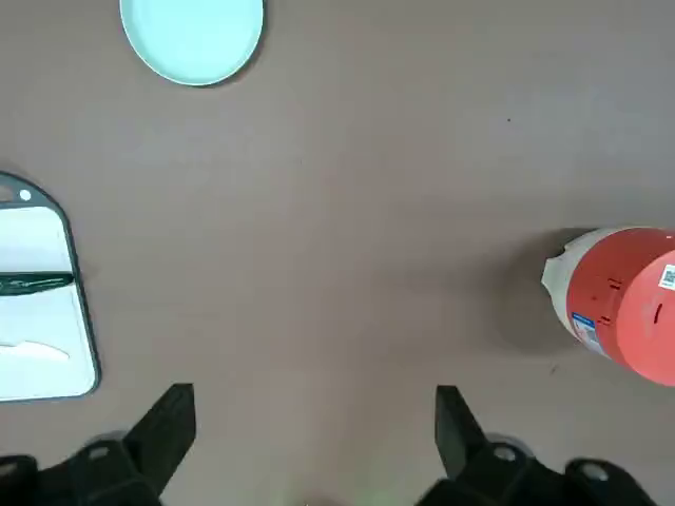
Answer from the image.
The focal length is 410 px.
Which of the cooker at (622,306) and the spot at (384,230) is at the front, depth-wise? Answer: cooker at (622,306)
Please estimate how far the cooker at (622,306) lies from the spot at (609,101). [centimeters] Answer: 31.0
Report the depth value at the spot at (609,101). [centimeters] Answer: 57.3
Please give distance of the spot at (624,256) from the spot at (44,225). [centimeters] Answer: 78.4
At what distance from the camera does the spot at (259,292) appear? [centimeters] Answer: 63.0
